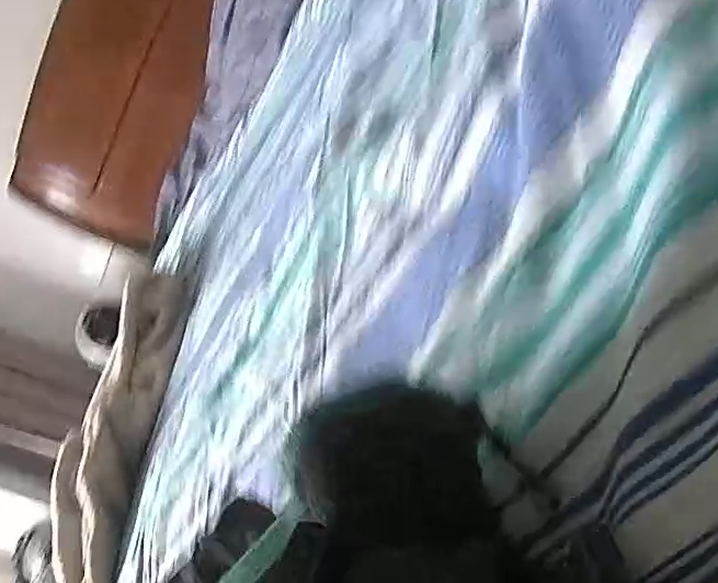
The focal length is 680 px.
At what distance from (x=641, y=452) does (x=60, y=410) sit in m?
2.430

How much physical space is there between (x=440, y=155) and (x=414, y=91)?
8.3 cm

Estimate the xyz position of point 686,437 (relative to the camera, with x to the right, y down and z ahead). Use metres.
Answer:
(0.057, 0.025, 0.107)

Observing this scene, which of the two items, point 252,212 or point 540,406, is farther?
point 252,212

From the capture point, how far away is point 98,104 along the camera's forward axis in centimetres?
166.4

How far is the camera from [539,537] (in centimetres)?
13.7

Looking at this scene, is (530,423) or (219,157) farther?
(219,157)

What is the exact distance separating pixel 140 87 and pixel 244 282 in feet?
4.009

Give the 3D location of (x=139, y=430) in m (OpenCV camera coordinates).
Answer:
(-0.300, 0.180, 0.868)

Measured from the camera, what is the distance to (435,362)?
0.214 m

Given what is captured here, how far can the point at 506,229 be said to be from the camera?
19.9 cm

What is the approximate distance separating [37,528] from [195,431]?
1985 millimetres

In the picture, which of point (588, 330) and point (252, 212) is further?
point (252, 212)

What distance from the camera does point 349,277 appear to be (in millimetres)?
332

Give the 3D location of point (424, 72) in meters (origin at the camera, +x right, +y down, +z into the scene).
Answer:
(0.031, -0.113, 0.334)

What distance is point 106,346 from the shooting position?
2.105m

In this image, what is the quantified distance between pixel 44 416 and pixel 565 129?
2374 mm

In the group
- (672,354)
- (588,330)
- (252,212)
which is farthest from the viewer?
(252,212)

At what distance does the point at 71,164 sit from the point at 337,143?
156.5 cm

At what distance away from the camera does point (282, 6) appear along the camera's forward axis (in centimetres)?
118.1

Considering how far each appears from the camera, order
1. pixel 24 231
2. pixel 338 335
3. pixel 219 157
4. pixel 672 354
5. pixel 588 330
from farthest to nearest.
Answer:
1. pixel 24 231
2. pixel 219 157
3. pixel 338 335
4. pixel 588 330
5. pixel 672 354

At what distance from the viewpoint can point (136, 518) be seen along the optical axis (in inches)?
27.30

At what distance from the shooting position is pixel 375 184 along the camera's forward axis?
0.344 metres
